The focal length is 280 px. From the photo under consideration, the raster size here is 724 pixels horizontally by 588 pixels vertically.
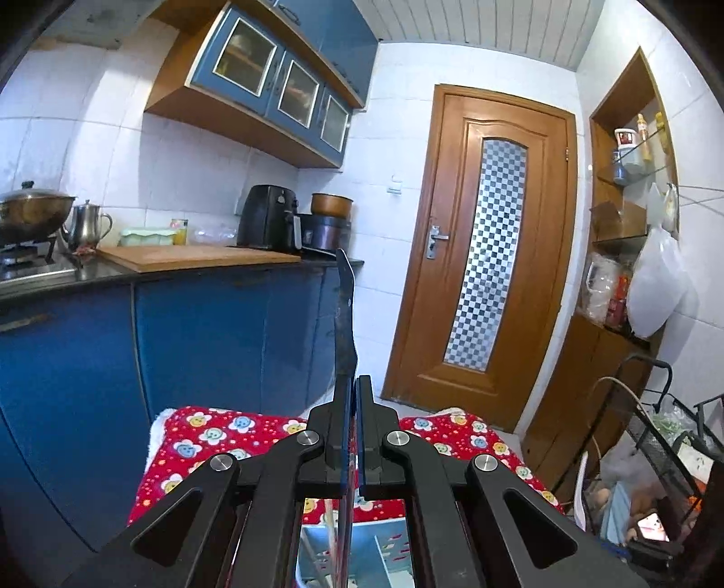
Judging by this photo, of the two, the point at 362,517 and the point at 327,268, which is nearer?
the point at 362,517

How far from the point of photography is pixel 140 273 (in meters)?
0.433

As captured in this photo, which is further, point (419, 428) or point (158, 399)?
point (158, 399)

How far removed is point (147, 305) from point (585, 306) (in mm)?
1563

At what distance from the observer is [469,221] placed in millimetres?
1321

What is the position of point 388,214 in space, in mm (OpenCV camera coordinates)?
(179, -523, 1468)

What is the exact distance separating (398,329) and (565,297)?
0.965 meters

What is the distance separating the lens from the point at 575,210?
3.519 ft

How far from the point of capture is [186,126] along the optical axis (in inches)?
31.61

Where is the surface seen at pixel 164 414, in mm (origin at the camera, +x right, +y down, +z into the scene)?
(-363, 200, 414)

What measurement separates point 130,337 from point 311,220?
1.068 m

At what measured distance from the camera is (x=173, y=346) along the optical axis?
1.853ft

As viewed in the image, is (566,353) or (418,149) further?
(418,149)

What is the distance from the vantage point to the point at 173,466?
0.861 ft

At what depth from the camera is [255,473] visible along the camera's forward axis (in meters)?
0.066

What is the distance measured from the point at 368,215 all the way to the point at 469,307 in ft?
2.454

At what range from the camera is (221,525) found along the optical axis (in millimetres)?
47
